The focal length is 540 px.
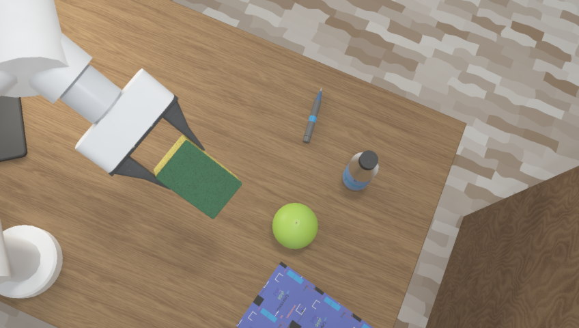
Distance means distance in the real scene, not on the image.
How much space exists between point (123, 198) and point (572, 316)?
2.526ft

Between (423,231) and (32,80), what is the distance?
0.69 metres

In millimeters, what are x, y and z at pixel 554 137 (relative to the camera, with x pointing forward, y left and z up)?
(1710, -833, 83)

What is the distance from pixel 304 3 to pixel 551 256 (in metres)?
1.13

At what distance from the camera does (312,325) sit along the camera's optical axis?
3.038 ft

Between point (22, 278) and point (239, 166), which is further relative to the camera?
point (239, 166)

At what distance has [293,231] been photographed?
90.3 centimetres

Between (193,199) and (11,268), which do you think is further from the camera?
(11,268)

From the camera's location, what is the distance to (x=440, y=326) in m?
1.42

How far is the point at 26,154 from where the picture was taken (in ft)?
3.22

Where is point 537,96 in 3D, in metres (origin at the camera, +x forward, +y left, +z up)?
(1.742, -0.794, 0.215)

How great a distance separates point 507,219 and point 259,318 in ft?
2.23

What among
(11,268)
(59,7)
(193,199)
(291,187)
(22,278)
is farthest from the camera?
(59,7)

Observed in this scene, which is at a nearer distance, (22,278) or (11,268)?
(11,268)

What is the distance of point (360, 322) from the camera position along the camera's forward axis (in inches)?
36.68

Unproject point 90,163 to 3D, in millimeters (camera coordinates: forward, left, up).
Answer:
(986, 360, 1)

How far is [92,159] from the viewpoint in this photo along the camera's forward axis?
2.110ft

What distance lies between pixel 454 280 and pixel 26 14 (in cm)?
124.6

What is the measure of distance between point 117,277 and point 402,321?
900 mm

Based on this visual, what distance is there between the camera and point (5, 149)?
0.97m

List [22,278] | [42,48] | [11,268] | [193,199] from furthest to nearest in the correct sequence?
[22,278] > [11,268] > [193,199] > [42,48]

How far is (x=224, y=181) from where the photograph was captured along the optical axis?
69.7cm

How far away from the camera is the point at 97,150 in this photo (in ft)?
2.09
